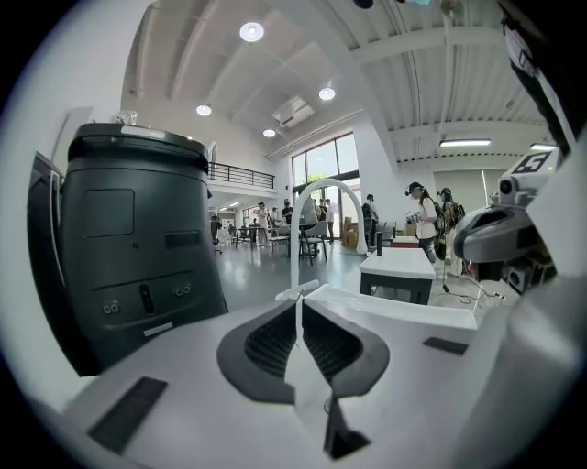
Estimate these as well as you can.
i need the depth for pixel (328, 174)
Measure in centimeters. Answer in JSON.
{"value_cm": 506.9}
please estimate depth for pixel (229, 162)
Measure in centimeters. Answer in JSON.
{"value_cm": 478.4}
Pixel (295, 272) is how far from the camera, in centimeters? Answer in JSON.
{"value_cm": 26.1}
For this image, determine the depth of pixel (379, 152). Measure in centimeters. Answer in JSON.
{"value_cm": 360.5}
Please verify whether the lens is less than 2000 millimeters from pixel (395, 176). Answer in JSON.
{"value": false}
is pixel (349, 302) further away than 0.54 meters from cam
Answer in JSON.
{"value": false}
